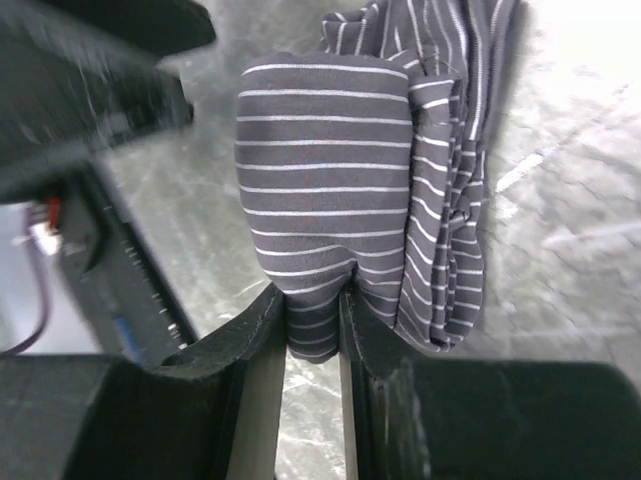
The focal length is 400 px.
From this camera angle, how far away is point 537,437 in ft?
0.10

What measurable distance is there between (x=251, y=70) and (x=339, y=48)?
1.88 inches

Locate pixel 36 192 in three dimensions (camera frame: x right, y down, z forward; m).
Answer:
(-0.233, -0.036, 0.311)

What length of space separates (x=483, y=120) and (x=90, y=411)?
11.8 cm

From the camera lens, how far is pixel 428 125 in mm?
116

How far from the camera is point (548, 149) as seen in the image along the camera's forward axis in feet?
0.38

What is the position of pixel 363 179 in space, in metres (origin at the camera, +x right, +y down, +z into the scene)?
(0.010, -0.016, 0.109)

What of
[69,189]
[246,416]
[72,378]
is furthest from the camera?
[69,189]

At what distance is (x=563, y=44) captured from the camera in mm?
107

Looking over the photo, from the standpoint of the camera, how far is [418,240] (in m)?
0.12

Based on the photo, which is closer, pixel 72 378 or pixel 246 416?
pixel 72 378

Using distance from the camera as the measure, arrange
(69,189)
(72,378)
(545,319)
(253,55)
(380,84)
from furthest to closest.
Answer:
(69,189)
(253,55)
(545,319)
(380,84)
(72,378)

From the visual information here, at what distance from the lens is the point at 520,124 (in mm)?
117

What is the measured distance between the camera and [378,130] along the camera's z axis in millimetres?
106

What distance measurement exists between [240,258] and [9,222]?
386 mm

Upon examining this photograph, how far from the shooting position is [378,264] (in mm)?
118

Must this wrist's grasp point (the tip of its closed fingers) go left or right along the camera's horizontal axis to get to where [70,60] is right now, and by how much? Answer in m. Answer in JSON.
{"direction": "left", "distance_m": 0.043}

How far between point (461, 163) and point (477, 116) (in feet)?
0.05

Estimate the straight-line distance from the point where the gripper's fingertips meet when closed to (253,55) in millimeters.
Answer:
108

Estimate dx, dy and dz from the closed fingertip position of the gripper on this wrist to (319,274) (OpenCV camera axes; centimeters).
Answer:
(0.3, -0.8, -3.2)

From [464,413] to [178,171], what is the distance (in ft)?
0.74

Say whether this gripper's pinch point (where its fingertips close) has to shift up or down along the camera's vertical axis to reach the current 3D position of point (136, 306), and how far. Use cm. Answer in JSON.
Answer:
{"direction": "down", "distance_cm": 3.2}

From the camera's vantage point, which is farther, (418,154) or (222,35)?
(222,35)

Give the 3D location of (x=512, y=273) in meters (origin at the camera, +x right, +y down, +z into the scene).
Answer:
(0.060, 0.012, 0.127)

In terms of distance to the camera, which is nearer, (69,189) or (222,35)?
(222,35)

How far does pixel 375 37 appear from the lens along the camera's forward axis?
132 mm
